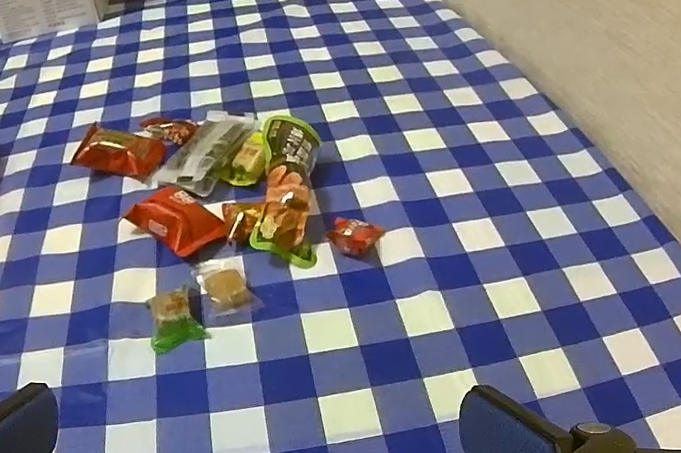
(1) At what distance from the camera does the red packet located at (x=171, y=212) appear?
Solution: Depth: 15.3 inches.
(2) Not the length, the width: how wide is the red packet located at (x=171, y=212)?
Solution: I'd put it at 1.4 inches.
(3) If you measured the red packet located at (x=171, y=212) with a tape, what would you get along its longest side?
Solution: 2.0 inches, roughly.
